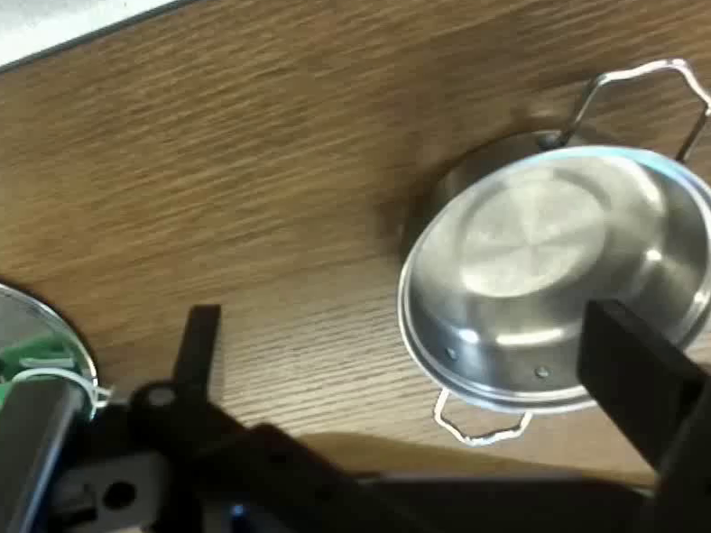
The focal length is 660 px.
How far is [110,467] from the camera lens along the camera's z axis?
10.2 cm

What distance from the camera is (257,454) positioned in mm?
99

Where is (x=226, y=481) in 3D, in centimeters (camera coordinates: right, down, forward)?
(-2.0, 3.3, 10.0)

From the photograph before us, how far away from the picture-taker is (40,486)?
8.9 centimetres

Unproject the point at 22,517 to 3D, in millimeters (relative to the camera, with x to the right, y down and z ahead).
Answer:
(-43, 33, 83)

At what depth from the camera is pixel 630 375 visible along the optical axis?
0.479 feet

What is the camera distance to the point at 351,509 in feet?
0.284

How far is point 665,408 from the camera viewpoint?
0.440 ft

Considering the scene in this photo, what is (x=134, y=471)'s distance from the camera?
10.7 centimetres

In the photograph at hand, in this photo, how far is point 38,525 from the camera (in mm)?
87

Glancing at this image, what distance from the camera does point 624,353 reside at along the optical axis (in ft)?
0.486
